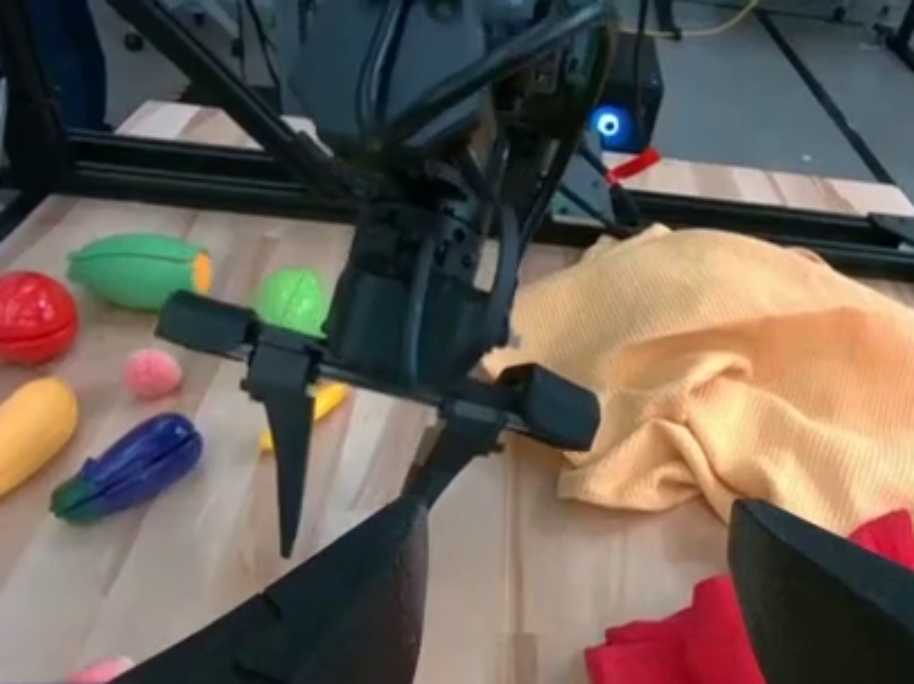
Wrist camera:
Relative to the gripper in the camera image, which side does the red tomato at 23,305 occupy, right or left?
left
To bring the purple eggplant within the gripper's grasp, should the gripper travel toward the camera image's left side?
yes
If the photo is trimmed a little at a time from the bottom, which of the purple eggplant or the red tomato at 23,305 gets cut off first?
the purple eggplant
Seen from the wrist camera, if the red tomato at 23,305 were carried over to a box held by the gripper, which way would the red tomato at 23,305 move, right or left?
right
